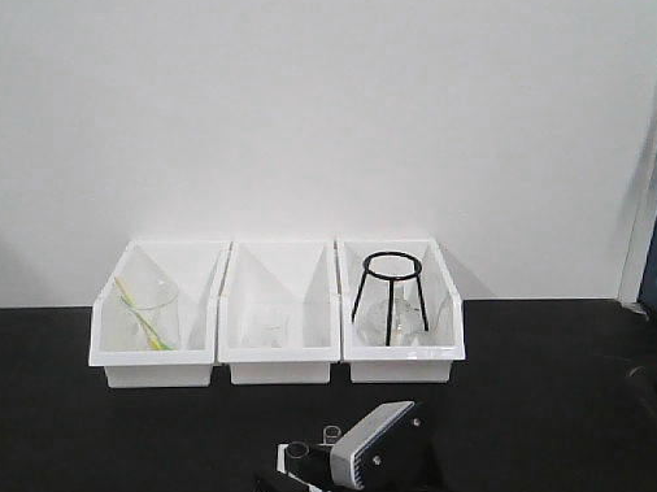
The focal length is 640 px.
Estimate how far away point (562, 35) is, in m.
0.881
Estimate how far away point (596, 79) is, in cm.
90.7
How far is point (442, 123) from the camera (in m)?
0.920
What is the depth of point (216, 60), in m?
0.878
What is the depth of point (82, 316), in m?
1.021
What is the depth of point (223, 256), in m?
0.949
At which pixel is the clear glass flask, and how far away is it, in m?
(407, 325), 0.917 m
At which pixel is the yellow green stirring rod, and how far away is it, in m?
(157, 343), 0.899 m
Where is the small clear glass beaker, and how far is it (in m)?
(270, 336), 0.922 m
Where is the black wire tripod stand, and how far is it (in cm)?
(366, 264), 98.8 cm
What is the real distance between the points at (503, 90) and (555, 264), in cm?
29.9
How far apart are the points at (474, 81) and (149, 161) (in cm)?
47.9
